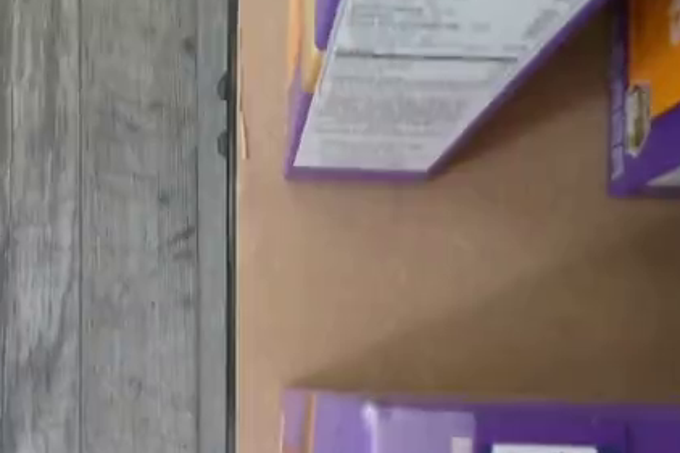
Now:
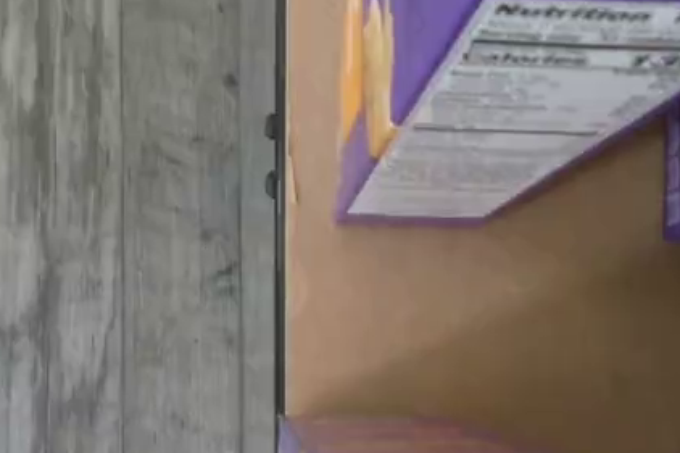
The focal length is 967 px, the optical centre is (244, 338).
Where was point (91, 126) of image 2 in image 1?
[48, 91]
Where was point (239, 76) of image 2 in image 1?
[197, 42]
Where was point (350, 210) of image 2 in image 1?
[296, 162]
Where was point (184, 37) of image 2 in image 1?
[141, 4]
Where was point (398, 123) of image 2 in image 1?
[322, 48]
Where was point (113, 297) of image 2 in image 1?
[70, 261]
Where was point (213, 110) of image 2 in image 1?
[170, 76]
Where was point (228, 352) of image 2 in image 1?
[184, 315]
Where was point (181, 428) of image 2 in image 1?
[138, 390]
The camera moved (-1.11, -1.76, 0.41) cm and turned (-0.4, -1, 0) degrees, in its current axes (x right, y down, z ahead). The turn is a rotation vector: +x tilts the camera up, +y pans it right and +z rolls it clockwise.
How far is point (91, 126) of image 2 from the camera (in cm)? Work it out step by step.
In image 1: (48, 91)
Lens distortion: small
Without the rotation = (48, 91) rotated by (0.4, 1, 0) degrees = (65, 85)
Disparity in y = 85 − 126 = -41 px
Pixels from centre = 85 − 338 = -253 px
Depth = (focal length × move down − pixels from centre × move ahead) ÷ disparity = (967 × (-1.76) − (-253) × 0.41) ÷ (-41) = (-1701.92 − (-103.73)) ÷ (-41) = -1598.19 ÷ (-41) = 39.0 cm
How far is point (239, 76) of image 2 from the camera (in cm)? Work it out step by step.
In image 1: (197, 42)
Lens distortion: small
Without the rotation = (197, 42) rotated by (0.4, 1, 0) degrees = (214, 35)
Disparity in y = 35 − 76 = -41 px
Pixels from centre = 35 − 338 = -303 px
Depth = (focal length × move down − pixels from centre × move ahead) ÷ disparity = (967 × (-1.76) − (-303) × 0.41) ÷ (-41) = (-1701.92 − (-124.23)) ÷ (-41) = -1577.69 ÷ (-41) = 38.5 cm
